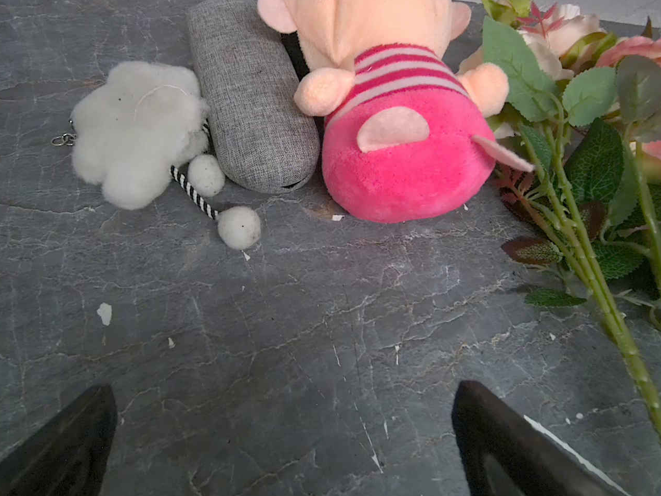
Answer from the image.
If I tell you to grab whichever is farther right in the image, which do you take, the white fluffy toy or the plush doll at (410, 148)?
the plush doll
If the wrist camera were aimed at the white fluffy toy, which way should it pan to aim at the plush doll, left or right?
right
